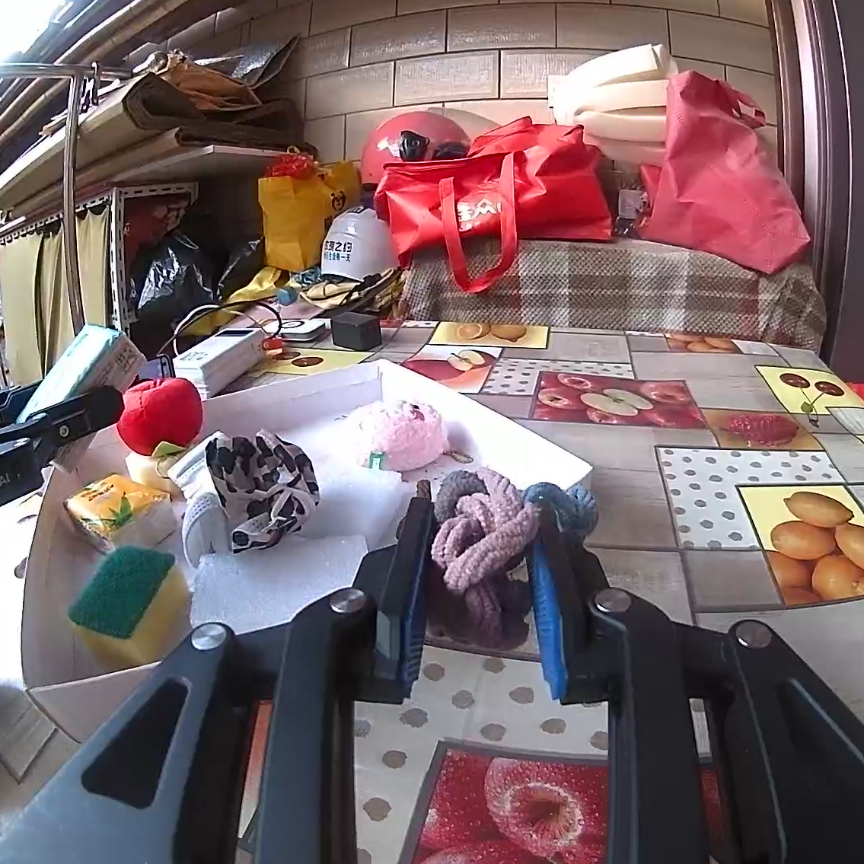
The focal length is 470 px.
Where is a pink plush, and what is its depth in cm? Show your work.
Position in the image: (410, 436)
Opposite edges: (354, 436), (445, 436)
Size in the image = 445 - 354 = 91 px
Real size: about 6.2 cm
Depth = focal length * real size / size in the image = 470 * 6.2 / 91 = 32.0 cm
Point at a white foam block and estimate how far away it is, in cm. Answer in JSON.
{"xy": [250, 591], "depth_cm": 18.4}
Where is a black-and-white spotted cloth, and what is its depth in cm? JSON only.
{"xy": [266, 487], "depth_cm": 21.7}
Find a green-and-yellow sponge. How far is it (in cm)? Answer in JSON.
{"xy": [135, 597], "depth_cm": 15.5}
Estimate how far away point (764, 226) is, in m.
0.591
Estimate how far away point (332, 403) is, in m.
0.405
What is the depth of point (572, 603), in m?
0.080
